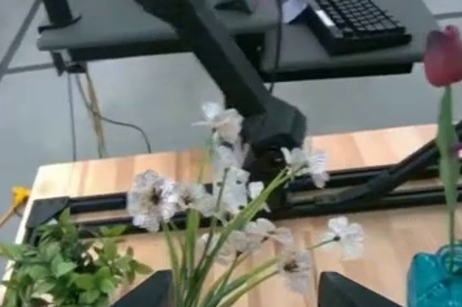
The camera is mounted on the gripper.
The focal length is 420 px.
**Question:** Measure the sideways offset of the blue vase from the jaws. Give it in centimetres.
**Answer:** Right: 25.2 centimeters

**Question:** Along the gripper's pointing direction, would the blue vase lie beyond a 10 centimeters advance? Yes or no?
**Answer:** Yes

